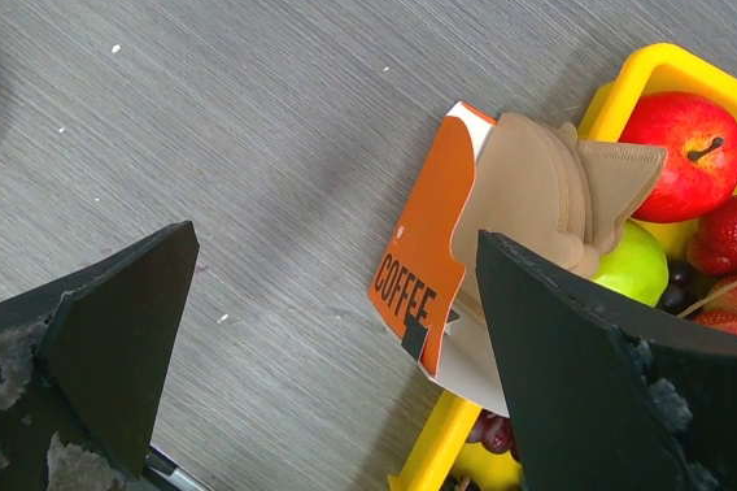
the green apple @ (635, 269) along-axis distance ahead of gripper - 0.056 meters
the yellow tray @ (658, 68) along-axis distance ahead of gripper - 0.146 meters
the yellow tray @ (658, 68) left or right of hand - right
